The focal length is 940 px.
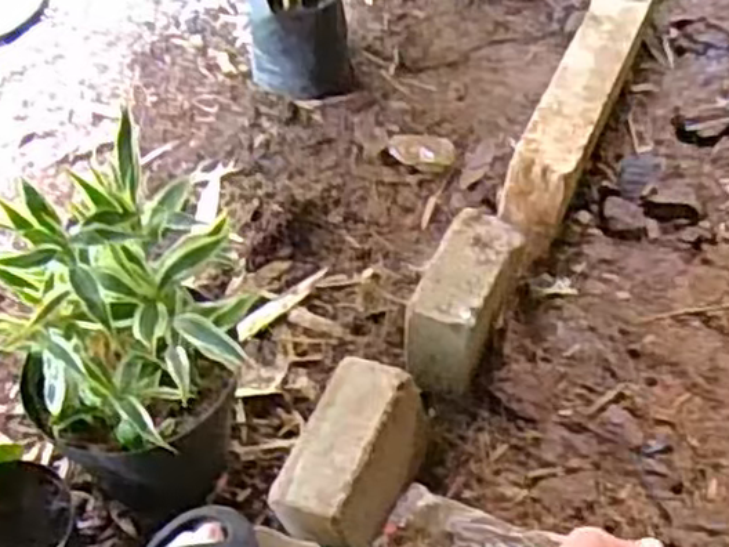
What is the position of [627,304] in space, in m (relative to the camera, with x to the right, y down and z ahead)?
(0.335, 0.040, 1.200)

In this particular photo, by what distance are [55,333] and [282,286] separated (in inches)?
15.80

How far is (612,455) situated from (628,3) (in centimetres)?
68.7

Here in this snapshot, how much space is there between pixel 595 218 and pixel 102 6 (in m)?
0.926

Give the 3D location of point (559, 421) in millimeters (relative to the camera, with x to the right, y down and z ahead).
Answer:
(226, 172, 1087)

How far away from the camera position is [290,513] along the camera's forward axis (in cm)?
89.3

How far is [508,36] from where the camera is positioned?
160.5cm

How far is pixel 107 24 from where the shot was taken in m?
1.593

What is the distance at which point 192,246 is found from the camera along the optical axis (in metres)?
0.828

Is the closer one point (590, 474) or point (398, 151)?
point (590, 474)

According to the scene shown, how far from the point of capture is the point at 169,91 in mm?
1479

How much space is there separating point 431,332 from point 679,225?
0.459m

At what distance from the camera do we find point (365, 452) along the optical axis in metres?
0.912

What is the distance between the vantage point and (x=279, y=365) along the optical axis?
1148 mm

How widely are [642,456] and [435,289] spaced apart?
0.301 metres

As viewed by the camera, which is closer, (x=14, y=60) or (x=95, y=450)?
(x=95, y=450)

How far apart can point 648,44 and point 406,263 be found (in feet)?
1.960

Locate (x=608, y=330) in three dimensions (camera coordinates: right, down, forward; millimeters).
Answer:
(301, 71, 1164)

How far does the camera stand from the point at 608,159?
1345 millimetres

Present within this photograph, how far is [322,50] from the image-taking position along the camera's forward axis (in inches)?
56.69

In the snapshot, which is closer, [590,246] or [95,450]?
[95,450]

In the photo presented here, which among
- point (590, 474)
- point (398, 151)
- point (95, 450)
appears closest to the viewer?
point (95, 450)

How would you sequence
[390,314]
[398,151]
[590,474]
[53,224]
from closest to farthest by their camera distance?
[53,224], [590,474], [390,314], [398,151]
